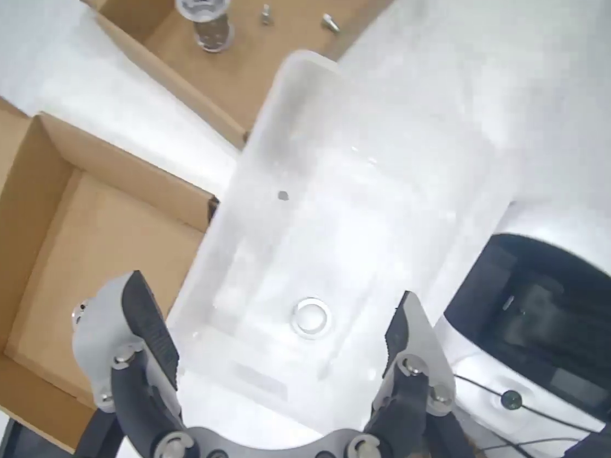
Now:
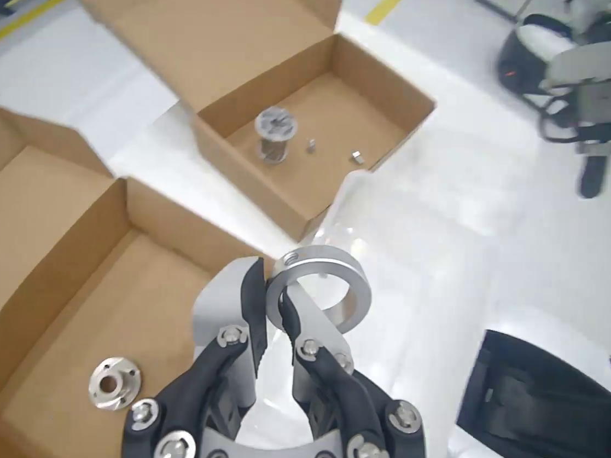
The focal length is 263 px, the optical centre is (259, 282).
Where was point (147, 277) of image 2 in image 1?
[100, 219]
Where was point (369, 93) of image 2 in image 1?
out of view
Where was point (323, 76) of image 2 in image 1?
out of view
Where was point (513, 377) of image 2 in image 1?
[540, 285]
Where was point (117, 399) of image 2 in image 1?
hidden
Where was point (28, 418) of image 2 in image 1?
[38, 350]
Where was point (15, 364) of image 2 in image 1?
[13, 310]
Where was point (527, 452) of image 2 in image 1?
[538, 361]
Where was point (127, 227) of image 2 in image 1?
[68, 168]
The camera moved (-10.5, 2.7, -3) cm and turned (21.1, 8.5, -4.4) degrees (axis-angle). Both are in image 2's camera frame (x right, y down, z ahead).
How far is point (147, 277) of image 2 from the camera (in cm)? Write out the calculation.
Match in image 1: (100, 219)
Lens distortion: small
Corrected for the turn = (100, 219) rotated by (-21.1, -8.5, 4.4) degrees = (49, 301)
Parallax in x = 49 - 147 = -98 px
Pixels from centre = 49 - 259 = -210 px
Depth = (focal length × move right - pixels from centre × move ahead) / parallax = (263 × (-10.5) - (-210) × (-3)) / (-98) = (-2761.5 - 630) / (-98) = -3391.5 / (-98) = 34.6 cm
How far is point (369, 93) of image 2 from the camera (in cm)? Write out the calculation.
Match in image 1: out of view, so can't triangulate
Depth ≈ 44.6 cm
